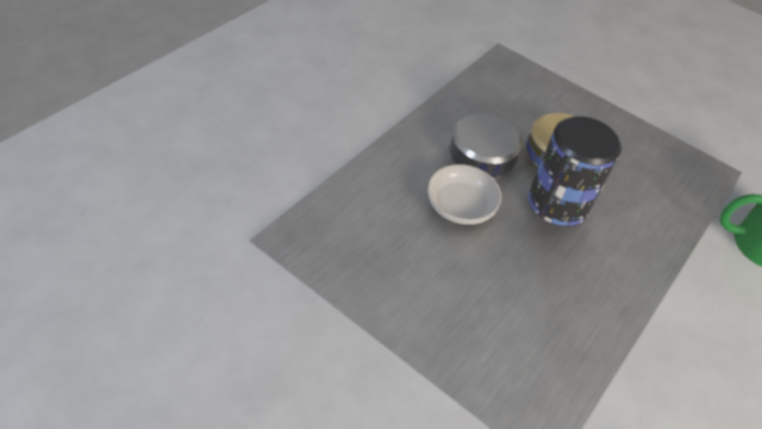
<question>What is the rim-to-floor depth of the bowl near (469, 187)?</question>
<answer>17 millimeters</answer>
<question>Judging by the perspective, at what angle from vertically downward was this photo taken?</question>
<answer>40°</answer>
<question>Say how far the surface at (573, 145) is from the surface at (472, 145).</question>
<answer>133 millimeters</answer>
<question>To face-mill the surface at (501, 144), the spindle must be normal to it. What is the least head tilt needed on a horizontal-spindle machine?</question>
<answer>90°</answer>
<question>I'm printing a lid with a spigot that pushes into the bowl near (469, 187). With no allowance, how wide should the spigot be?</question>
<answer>81 millimeters</answer>
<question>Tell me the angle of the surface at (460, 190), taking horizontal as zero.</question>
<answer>0°</answer>
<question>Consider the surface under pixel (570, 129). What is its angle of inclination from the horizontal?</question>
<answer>0°</answer>
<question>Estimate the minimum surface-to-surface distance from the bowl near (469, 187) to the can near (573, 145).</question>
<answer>40 millimeters</answer>
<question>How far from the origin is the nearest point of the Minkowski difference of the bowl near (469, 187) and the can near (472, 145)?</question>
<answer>5 millimeters</answer>
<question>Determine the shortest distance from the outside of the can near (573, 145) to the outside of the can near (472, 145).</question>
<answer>32 millimeters</answer>
